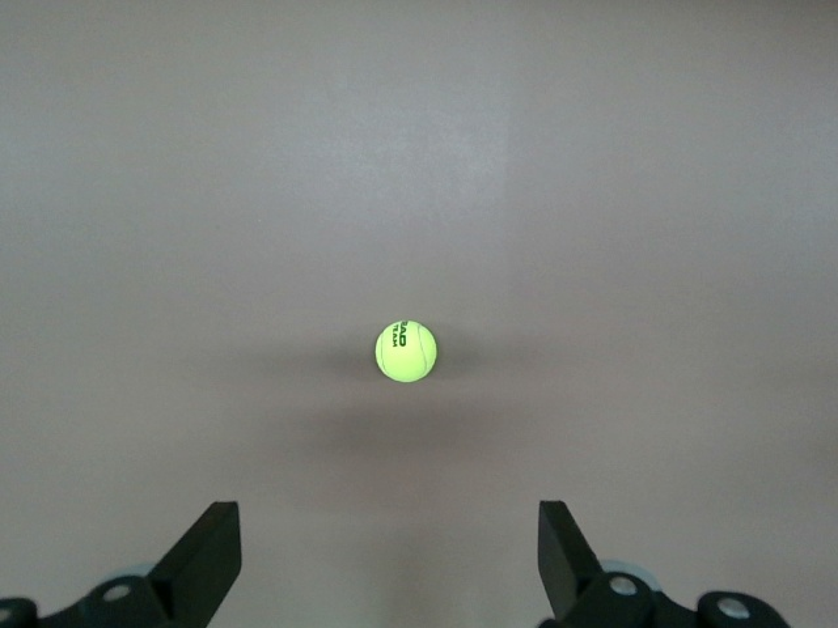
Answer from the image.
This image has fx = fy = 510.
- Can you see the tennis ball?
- yes
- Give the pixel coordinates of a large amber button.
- no large amber button in view
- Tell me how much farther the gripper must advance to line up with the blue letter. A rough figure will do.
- no blue letter in view
